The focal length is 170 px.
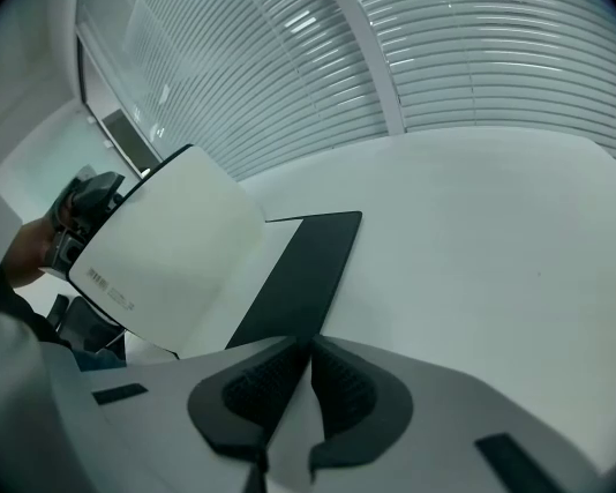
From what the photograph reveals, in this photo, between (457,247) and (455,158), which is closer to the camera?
(457,247)

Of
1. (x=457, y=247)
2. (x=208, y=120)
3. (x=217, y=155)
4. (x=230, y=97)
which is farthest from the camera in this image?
(x=217, y=155)

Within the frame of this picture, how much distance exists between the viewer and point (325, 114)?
351mm

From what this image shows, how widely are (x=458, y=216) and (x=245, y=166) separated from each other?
63.2 centimetres

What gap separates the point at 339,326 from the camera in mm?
119

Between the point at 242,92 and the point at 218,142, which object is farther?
the point at 218,142

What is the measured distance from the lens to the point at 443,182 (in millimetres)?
162

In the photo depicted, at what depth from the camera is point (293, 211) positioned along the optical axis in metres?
0.262

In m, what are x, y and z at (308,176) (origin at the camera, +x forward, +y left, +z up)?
(0.332, -0.002, 0.140)

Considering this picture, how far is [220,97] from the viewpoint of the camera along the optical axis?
1.298 ft

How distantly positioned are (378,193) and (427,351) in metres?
0.172

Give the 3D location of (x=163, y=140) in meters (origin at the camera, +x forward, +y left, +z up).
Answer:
(0.624, 0.708, 0.526)

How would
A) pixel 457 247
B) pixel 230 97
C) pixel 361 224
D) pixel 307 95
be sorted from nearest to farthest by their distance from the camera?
pixel 457 247 → pixel 361 224 → pixel 307 95 → pixel 230 97

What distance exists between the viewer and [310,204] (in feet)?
0.823

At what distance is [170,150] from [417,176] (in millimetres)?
1019

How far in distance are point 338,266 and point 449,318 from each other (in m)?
0.094

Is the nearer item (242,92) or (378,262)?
(378,262)

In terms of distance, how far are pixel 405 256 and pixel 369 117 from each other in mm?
348

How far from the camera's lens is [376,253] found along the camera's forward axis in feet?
0.474

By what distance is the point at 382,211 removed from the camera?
0.175 meters

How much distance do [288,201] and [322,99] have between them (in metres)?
0.266

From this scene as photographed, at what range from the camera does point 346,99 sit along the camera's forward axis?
0.308 metres

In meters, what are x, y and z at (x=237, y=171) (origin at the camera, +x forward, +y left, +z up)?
(0.609, 0.271, 0.288)
